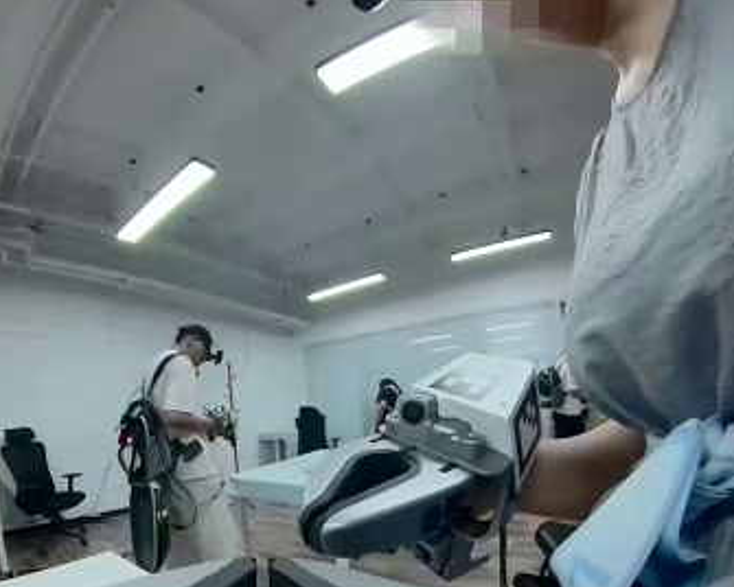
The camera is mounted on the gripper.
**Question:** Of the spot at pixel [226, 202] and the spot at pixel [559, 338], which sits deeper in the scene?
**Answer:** The spot at pixel [559, 338]

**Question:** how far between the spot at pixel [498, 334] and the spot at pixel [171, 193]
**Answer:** 4.55 m

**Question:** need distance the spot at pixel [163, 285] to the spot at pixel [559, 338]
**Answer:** 5.27 m

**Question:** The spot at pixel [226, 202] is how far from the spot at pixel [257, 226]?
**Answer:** 0.67 m

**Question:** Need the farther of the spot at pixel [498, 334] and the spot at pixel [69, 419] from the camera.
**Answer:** The spot at pixel [498, 334]

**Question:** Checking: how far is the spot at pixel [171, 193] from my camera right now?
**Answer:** 2.15 m

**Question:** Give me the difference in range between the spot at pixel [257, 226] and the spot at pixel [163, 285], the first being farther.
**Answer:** 0.84 m

